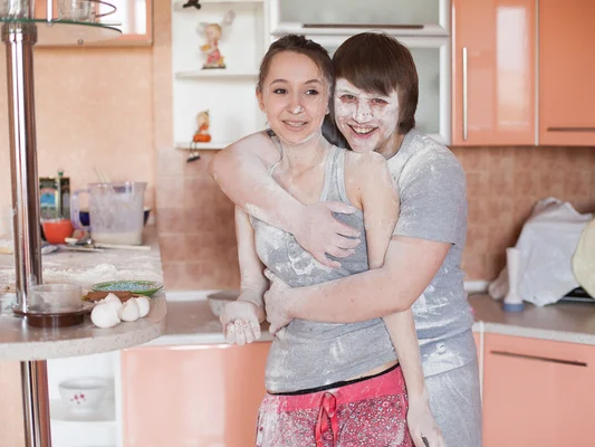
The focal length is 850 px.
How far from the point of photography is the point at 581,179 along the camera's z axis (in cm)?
350

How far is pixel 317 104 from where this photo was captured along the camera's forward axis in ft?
5.07

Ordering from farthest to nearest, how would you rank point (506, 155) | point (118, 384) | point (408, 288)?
point (506, 155) > point (118, 384) > point (408, 288)

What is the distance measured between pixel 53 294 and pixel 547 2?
7.13 ft

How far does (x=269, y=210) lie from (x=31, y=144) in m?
0.51

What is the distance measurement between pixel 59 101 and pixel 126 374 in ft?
3.75

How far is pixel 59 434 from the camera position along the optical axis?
286cm

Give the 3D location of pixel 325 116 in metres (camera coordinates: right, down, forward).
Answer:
(0.05, -0.20, 1.62)

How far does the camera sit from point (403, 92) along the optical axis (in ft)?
5.23

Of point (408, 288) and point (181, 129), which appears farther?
point (181, 129)

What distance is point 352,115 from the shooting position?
62.0 inches

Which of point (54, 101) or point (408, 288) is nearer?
point (408, 288)

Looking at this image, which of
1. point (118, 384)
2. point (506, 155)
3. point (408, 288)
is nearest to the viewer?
point (408, 288)

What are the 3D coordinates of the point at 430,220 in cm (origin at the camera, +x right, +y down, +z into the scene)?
(24, -1, 152)

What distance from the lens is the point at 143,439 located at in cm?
280

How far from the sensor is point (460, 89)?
3023 millimetres

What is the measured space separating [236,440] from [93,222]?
878mm

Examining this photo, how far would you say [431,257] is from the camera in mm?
1527

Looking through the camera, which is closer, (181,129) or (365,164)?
(365,164)

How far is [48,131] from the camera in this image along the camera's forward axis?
3.29 meters

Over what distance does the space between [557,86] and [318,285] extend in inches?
71.9

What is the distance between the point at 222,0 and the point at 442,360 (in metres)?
1.68

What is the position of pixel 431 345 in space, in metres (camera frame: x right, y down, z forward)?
(0.28, 0.26, 1.79)
